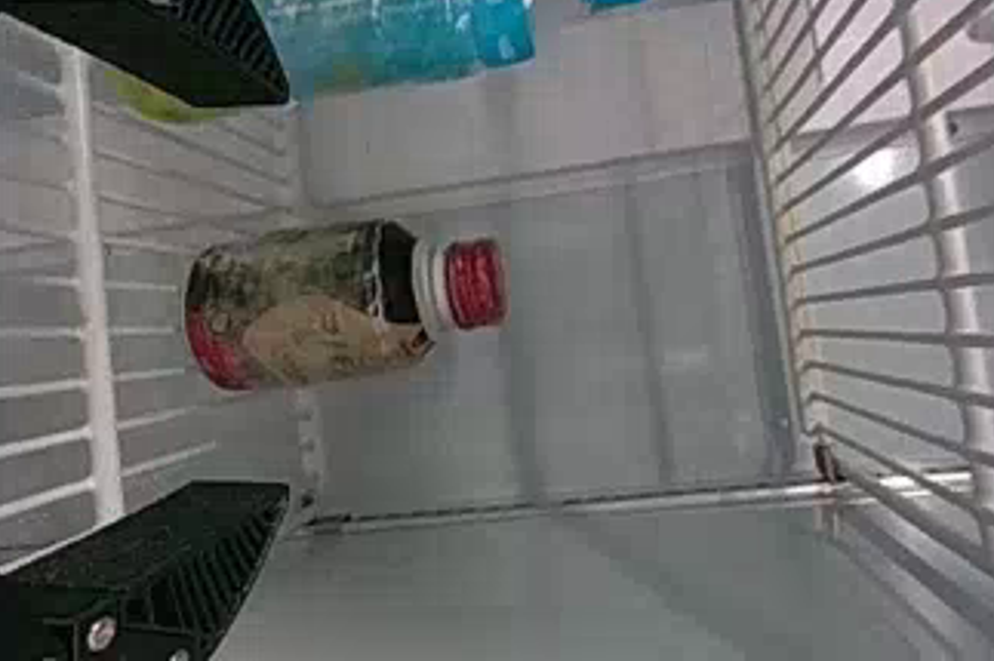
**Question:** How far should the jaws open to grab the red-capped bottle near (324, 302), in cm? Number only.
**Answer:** 6.0

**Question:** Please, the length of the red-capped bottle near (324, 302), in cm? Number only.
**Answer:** 12.9

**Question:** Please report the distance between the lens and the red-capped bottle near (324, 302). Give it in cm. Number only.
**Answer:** 26.1

